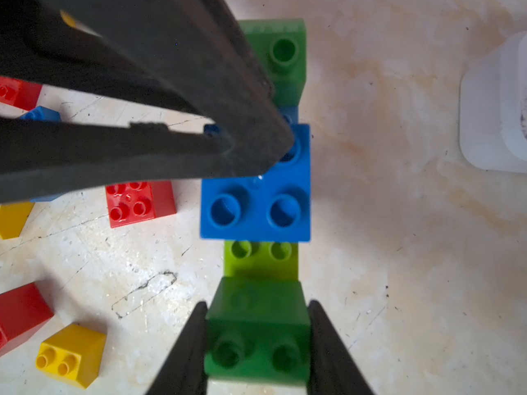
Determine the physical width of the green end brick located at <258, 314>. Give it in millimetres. 31mm
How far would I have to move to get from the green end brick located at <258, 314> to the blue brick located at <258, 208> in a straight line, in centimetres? 3.3cm
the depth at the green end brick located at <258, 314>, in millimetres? 85mm
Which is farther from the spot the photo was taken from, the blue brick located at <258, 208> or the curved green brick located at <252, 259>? the curved green brick
